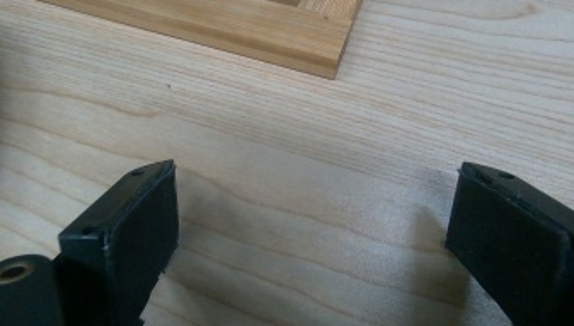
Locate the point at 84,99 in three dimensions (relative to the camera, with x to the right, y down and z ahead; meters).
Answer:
(-0.069, -0.021, 0.124)

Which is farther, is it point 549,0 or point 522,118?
point 549,0

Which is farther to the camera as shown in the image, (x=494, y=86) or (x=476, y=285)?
(x=494, y=86)

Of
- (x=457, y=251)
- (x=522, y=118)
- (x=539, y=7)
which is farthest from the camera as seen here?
(x=539, y=7)

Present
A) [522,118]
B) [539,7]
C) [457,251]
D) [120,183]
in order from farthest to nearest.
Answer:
[539,7] > [522,118] > [457,251] > [120,183]

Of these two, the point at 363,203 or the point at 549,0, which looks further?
the point at 549,0

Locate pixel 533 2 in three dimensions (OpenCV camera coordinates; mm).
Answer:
(100, -65, 153)

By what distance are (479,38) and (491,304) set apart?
0.10m

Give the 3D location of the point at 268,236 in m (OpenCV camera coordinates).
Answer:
(-0.005, 0.020, 0.102)

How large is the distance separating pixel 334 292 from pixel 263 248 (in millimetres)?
22

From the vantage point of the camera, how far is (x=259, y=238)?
10.2cm

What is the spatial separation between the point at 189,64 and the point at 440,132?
0.09 m

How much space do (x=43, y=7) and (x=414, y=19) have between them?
147 mm

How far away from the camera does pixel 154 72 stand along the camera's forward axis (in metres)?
0.13

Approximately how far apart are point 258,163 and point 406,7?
0.299ft

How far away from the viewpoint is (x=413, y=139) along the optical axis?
4.70 inches

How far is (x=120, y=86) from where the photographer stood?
12.7cm

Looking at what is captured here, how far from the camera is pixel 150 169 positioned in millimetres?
82

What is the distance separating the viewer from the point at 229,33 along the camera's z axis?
0.13m

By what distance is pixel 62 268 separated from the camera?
0.06 metres

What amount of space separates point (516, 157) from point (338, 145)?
0.184 ft

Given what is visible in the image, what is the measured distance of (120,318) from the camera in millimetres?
62

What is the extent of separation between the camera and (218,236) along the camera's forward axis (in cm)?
10.2
